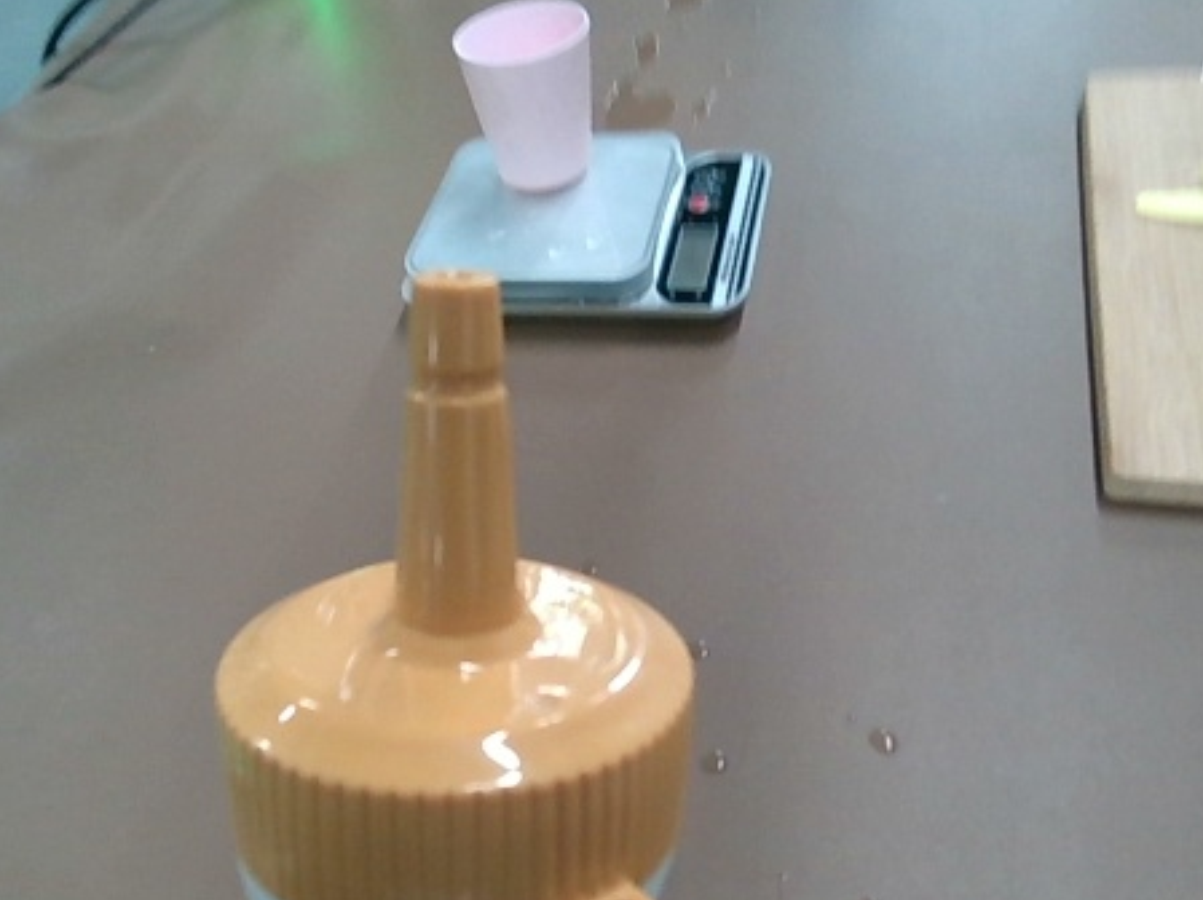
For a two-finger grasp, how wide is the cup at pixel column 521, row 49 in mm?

The cup at pixel column 521, row 49: about 66 mm.

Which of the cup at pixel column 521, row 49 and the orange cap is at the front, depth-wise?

The orange cap is in front.

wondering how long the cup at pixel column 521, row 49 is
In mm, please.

Somewhere around 104 mm.

